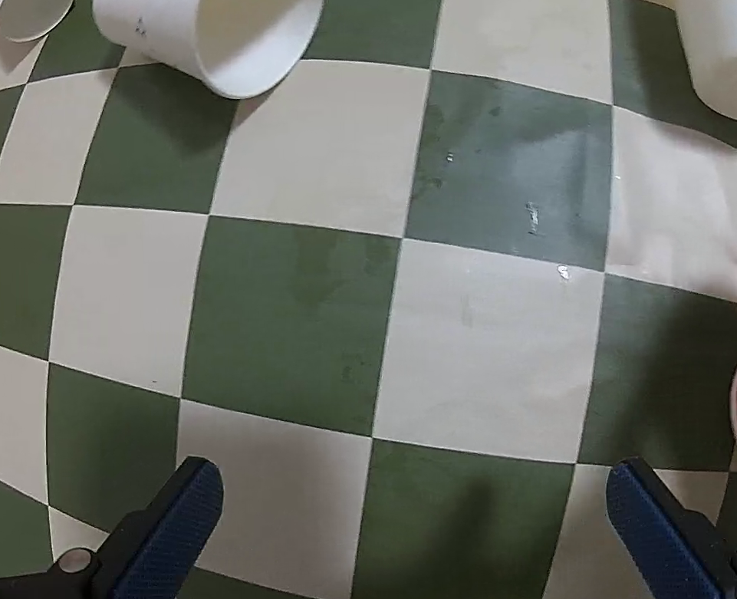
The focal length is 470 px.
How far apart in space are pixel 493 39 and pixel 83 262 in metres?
0.207

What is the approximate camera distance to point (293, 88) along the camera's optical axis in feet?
0.604

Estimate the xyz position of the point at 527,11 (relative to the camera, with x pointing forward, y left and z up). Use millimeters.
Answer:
(177, -69, 133)

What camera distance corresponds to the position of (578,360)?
0.533ft

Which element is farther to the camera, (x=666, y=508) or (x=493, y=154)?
(x=493, y=154)

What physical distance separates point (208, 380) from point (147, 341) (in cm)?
3.3

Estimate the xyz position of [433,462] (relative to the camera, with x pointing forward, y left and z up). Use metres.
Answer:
(0.165, -0.023, -0.060)

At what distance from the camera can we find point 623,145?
0.168m

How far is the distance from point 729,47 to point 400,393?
189 mm

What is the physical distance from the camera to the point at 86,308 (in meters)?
0.185

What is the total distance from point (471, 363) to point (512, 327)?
2.0 centimetres

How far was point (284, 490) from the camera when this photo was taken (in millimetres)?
169

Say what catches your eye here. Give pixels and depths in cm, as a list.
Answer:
- large white paper cup (213, 6): 14.2 cm
- checkered table (331, 261): 17.5 cm

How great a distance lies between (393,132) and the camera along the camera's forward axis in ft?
0.583

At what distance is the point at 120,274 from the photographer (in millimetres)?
185

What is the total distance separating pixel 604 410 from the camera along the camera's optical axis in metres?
0.160

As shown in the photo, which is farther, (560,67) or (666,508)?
(560,67)

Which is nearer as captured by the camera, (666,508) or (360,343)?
(666,508)
